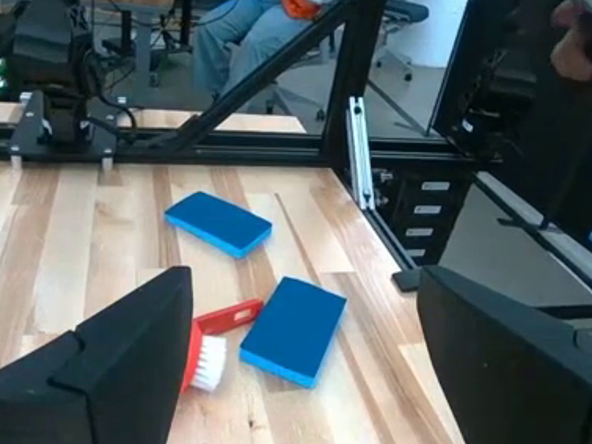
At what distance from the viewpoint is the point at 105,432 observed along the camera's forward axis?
0.203ft

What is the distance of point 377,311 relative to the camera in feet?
1.593

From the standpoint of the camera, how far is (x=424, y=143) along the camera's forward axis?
801mm

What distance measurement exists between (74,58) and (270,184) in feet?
0.902

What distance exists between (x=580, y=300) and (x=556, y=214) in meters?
0.507

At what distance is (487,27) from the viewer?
2571mm

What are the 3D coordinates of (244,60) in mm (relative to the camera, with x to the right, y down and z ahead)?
(-214, -662, 2049)

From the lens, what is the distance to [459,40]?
8.994ft

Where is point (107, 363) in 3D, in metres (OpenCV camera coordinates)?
(-0.024, 0.018, 0.064)

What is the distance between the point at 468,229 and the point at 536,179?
457 millimetres

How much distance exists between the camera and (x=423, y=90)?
3569 mm

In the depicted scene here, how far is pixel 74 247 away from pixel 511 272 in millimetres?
1971

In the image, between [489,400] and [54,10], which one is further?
[54,10]

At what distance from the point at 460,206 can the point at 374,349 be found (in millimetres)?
439

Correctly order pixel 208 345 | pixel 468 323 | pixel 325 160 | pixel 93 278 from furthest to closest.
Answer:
1. pixel 325 160
2. pixel 93 278
3. pixel 208 345
4. pixel 468 323

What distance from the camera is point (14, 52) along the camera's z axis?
519 mm

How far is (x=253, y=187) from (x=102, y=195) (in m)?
0.184

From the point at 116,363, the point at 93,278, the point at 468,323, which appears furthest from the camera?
the point at 93,278

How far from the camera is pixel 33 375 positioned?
6.0cm

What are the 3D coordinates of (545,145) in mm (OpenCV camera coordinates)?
(1145, -357, 2400)

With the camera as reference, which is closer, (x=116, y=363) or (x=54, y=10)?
(x=116, y=363)

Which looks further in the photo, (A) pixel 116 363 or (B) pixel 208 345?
(B) pixel 208 345

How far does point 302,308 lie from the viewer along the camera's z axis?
0.451 meters
